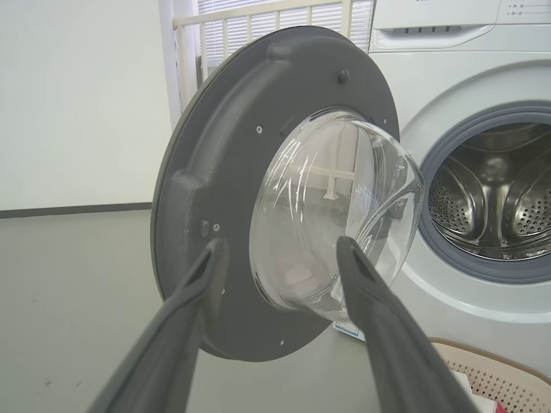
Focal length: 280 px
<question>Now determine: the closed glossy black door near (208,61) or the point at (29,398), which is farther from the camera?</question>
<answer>closed glossy black door not visible</answer>
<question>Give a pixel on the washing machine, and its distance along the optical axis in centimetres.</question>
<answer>(522,68), 45.1 centimetres</answer>
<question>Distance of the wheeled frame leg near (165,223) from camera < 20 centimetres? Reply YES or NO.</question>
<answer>not found</answer>
